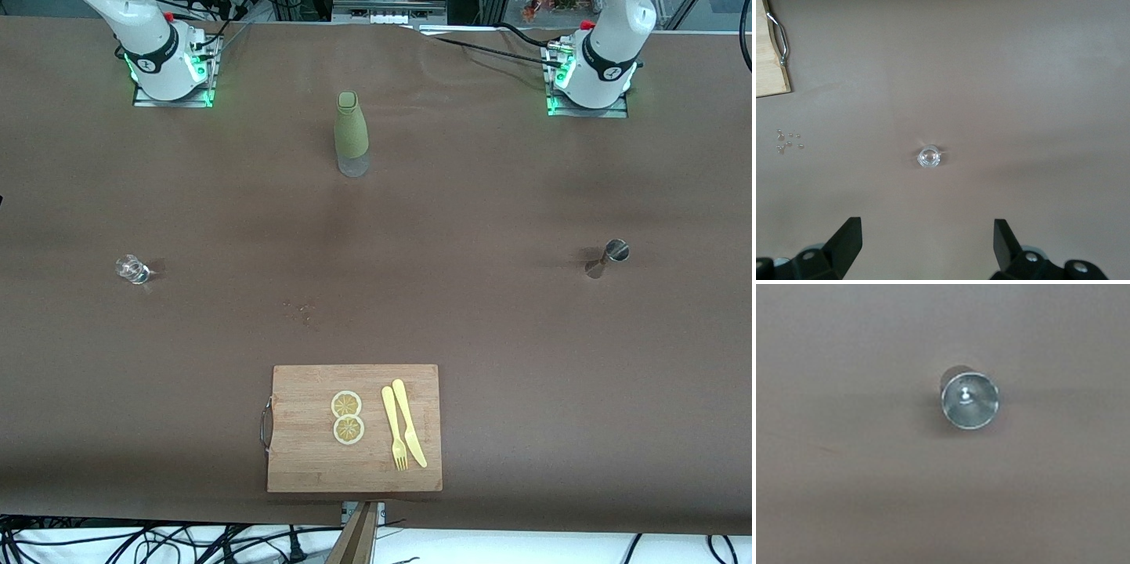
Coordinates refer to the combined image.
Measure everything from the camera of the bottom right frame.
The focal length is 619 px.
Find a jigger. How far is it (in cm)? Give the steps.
Location: (968, 399)
Endpoints: (970, 367), (970, 429)
Size in pixels = 429 - 367 = 62 px
Real size ≈ 5.6 cm
Distance from the camera = focal length * real size / size in pixels = 619 * 5.6 / 62 = 55.9 cm
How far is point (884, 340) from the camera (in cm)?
62.3
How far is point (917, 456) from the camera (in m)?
0.649
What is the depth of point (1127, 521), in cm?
65.2
